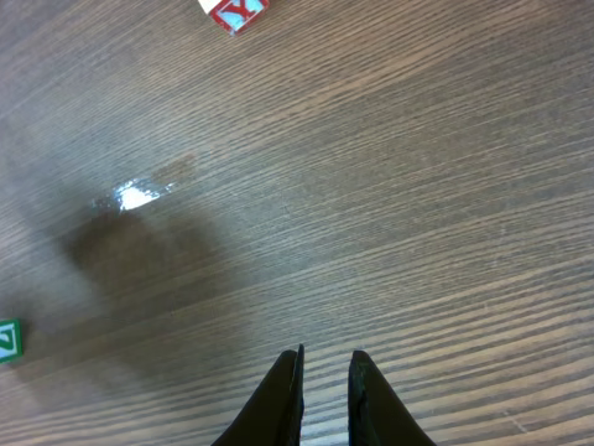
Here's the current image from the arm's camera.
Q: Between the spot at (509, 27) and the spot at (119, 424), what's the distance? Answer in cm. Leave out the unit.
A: 34.1
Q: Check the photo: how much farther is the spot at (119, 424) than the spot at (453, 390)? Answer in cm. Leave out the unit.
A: 7.8
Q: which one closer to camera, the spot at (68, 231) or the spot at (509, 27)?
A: spot at (509, 27)
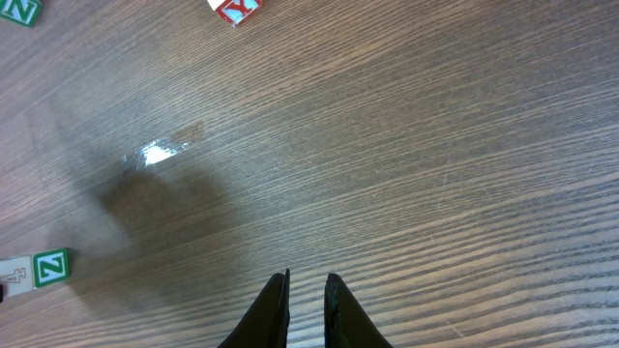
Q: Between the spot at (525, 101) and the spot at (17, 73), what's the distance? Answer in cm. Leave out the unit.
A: 45.9
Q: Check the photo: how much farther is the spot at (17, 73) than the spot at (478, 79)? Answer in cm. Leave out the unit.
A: 12.5
